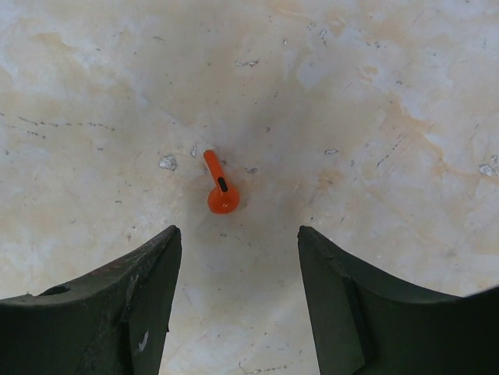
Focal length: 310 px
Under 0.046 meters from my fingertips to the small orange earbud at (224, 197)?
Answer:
yes
